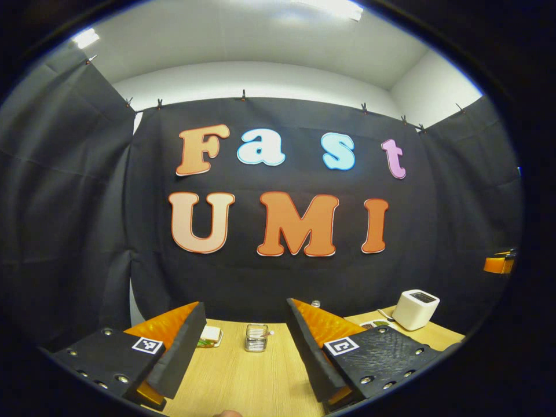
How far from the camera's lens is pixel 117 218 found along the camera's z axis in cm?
62.8

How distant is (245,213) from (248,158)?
0.299 meters

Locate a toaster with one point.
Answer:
[414,309]

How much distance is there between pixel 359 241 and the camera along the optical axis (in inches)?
32.58

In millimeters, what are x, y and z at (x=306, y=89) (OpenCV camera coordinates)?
(235, -883, 978)

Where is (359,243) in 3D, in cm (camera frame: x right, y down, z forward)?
(40.5, 18.6, 82.7)

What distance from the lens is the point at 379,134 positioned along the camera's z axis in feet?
3.044

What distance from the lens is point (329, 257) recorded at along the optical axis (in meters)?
0.807

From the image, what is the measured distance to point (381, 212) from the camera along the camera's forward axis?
855 mm

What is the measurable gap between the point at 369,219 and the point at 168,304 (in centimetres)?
116.8

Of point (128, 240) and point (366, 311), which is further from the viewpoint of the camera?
point (366, 311)

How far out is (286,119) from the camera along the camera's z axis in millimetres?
897

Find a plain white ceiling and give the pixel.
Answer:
[255,52]

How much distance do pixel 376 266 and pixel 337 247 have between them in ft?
0.911

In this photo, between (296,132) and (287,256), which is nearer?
(287,256)

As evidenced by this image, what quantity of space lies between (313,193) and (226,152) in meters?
0.471

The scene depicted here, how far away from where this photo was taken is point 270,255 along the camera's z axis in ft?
2.574

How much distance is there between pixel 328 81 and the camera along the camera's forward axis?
101.4 cm
